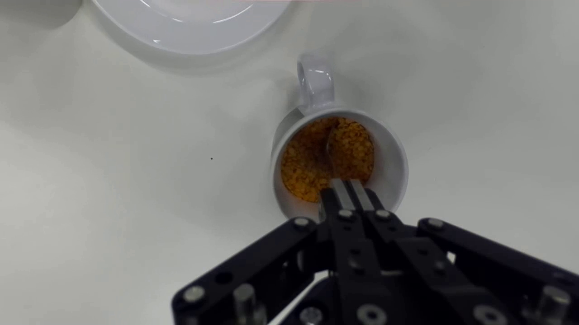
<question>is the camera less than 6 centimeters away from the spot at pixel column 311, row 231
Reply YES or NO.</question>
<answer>NO.</answer>
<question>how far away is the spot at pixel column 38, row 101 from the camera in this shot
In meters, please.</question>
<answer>About 0.276 meters.</answer>
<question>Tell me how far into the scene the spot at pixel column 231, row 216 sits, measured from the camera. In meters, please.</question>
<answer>About 0.309 meters.</answer>
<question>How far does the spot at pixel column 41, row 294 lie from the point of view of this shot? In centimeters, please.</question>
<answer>About 32.2 centimeters.</answer>
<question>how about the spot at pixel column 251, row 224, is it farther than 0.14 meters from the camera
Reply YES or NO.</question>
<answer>YES.</answer>
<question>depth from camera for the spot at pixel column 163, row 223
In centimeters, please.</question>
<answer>About 30.8 centimeters.</answer>
